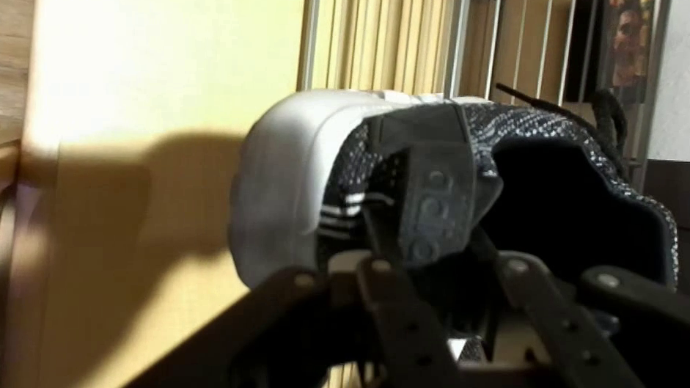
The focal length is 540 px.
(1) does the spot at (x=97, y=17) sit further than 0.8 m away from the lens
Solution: no
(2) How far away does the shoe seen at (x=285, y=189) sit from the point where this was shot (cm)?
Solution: The camera is 16.7 cm from the shoe seen at (x=285, y=189).
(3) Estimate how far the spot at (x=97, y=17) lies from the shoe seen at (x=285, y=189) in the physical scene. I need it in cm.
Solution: I get 36.7 cm.
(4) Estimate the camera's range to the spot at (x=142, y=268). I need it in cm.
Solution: 50.1 cm, roughly.
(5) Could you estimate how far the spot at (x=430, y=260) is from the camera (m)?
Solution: Roughly 0.143 m.
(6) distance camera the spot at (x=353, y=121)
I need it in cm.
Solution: It's about 16.8 cm away.
